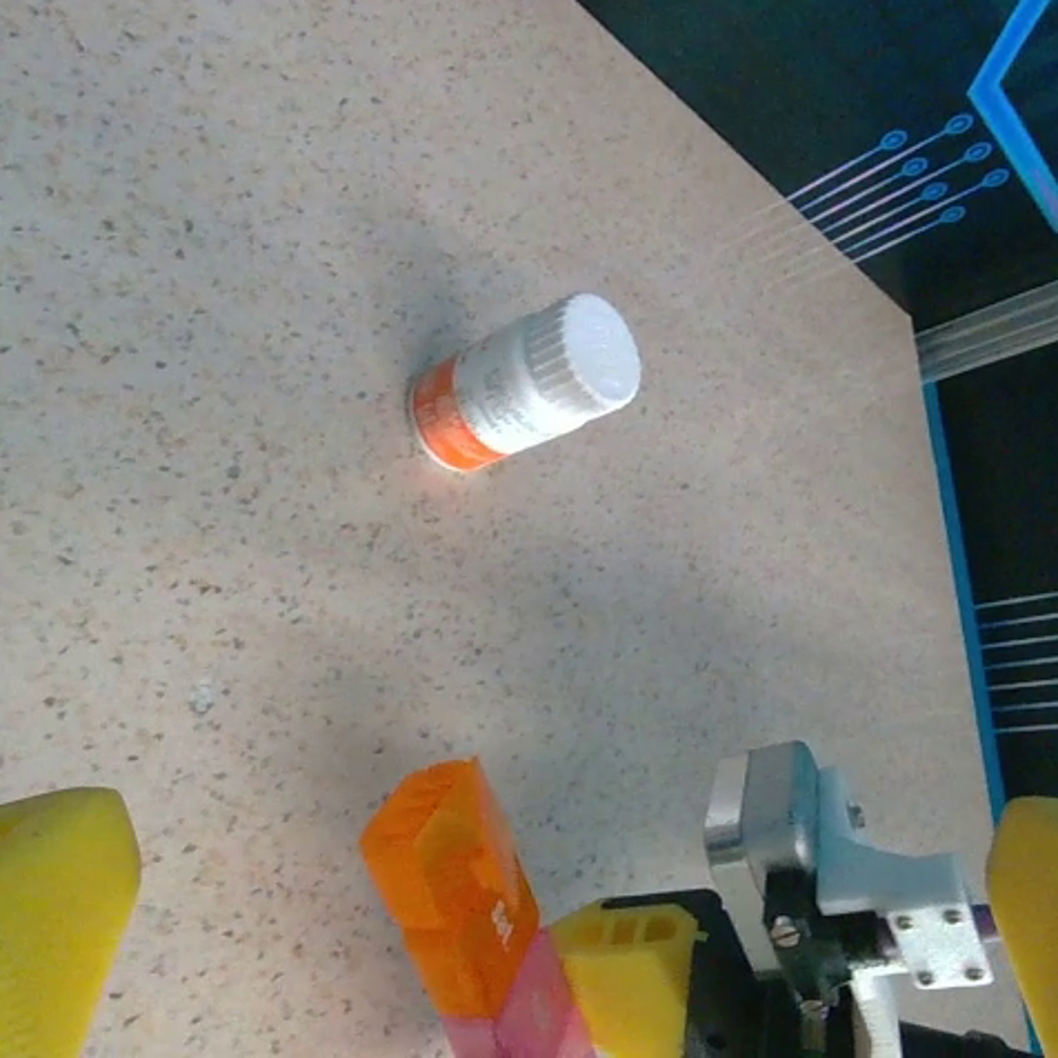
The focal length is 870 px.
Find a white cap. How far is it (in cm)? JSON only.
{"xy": [583, 358], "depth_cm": 28.5}
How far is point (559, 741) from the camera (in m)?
0.351
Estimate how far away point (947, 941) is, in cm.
16.6
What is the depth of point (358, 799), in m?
0.280
